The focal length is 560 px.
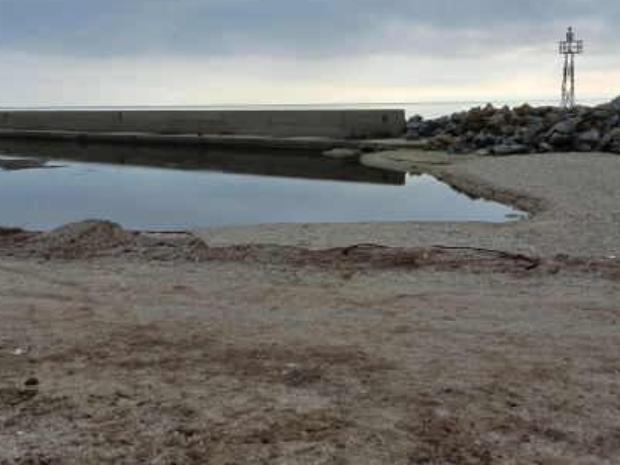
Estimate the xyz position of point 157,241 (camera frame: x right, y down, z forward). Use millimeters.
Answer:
(-2013, 108, 7670)

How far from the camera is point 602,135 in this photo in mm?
19109

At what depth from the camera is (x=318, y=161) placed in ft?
70.7

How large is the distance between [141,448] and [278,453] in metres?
0.57

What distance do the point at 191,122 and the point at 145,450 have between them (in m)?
30.9

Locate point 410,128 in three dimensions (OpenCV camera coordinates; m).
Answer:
(4.81, -4.99, 26.27)

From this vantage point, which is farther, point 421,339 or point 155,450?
point 421,339

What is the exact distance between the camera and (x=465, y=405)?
9.45ft

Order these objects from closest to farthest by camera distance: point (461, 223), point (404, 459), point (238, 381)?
point (404, 459) < point (238, 381) < point (461, 223)

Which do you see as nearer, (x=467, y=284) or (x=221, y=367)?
(x=221, y=367)

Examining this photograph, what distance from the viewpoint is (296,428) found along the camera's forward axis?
2647 mm

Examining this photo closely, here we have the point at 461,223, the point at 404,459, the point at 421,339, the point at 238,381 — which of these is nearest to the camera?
the point at 404,459

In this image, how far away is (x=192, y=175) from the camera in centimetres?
1889

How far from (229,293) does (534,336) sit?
2734mm

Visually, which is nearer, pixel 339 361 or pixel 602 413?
pixel 602 413

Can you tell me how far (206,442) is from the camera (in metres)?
2.53

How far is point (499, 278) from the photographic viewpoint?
18.5 ft

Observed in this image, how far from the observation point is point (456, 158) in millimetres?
19578

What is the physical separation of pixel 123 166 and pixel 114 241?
49.8 feet

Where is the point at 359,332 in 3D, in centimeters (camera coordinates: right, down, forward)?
(37, 72, 416)

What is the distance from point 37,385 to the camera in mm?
3128

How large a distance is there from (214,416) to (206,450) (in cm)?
31

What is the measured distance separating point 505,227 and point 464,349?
5.12 m
